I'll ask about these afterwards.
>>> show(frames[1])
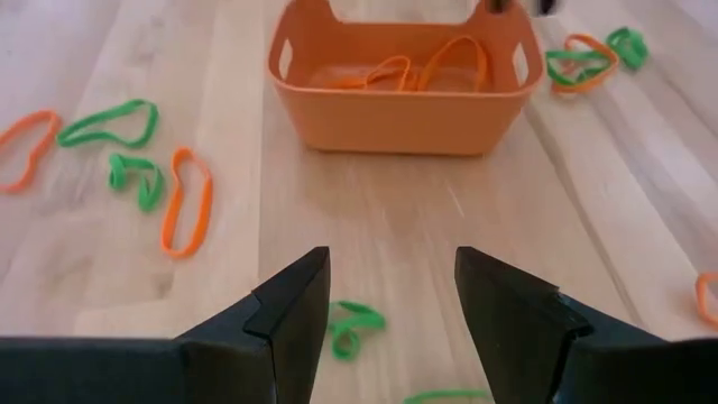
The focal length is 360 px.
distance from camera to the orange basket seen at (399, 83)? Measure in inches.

Roughly 10.4 in.

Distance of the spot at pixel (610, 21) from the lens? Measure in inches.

Roughly 12.5 in.

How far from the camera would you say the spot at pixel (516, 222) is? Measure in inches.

Roughly 8.3 in.

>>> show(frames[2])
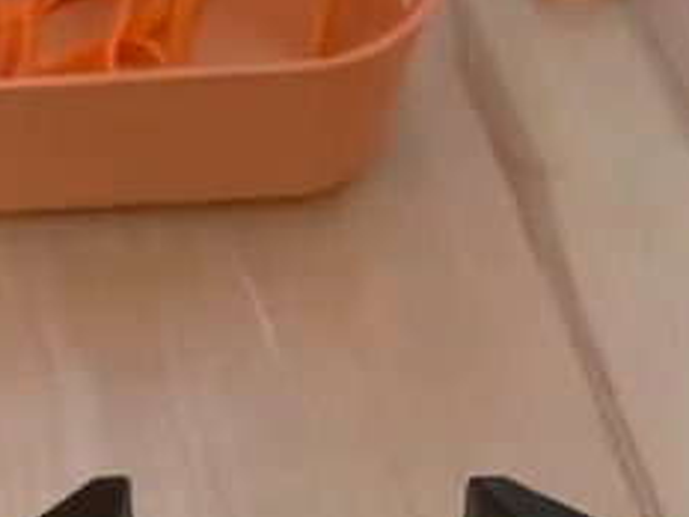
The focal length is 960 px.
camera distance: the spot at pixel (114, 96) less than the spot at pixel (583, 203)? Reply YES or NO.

YES.

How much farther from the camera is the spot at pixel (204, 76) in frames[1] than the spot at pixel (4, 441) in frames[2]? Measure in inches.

3.0 in.

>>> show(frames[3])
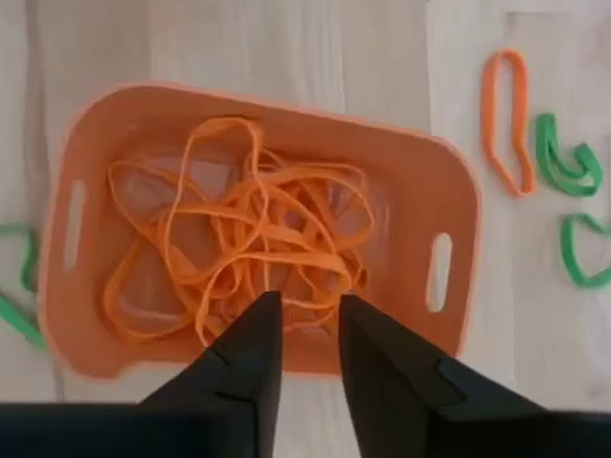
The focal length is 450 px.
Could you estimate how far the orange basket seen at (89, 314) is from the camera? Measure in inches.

Roughly 6.5 in.

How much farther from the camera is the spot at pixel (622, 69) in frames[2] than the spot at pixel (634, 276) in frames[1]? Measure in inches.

3.2 in.

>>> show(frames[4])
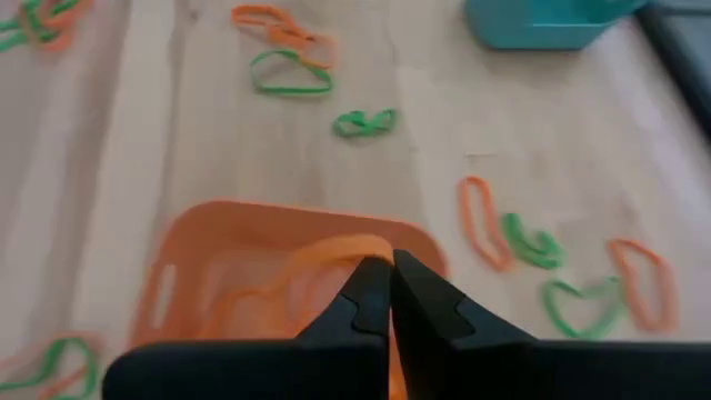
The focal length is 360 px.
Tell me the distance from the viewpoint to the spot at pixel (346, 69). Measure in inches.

Roughly 12.8 in.

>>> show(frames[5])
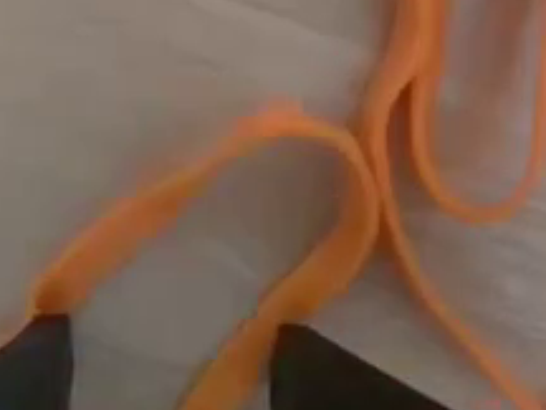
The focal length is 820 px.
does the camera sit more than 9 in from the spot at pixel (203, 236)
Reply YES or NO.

NO.

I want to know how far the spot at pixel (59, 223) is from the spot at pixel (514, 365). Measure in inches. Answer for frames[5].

Roughly 2.4 in.

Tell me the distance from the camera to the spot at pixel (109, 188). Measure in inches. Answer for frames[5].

Roughly 3.8 in.

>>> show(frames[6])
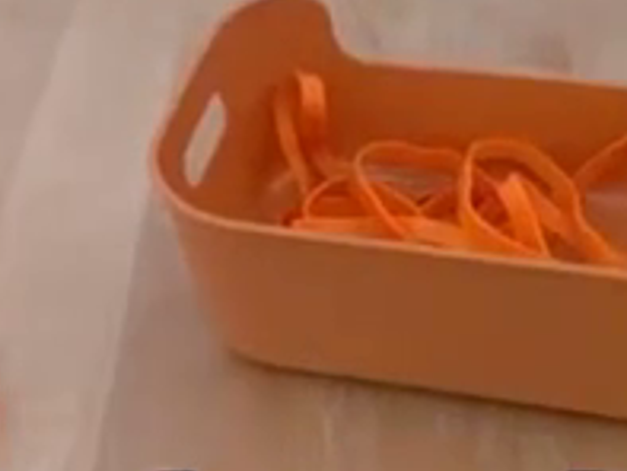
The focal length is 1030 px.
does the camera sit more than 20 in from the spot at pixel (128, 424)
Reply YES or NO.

NO.

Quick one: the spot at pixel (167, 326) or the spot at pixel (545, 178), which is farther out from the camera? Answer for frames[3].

The spot at pixel (545, 178).

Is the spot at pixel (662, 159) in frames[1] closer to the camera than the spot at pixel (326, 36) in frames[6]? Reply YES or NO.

YES.

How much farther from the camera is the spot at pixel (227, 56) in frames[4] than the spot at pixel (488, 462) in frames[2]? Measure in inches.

3.8 in.

